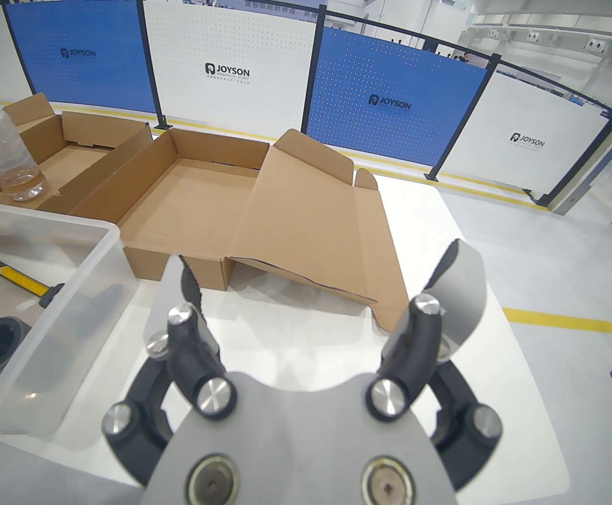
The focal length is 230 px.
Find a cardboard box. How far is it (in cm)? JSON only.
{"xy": [196, 195], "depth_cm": 42.9}
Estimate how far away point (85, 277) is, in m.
0.193
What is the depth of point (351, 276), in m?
0.318
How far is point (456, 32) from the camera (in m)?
2.163
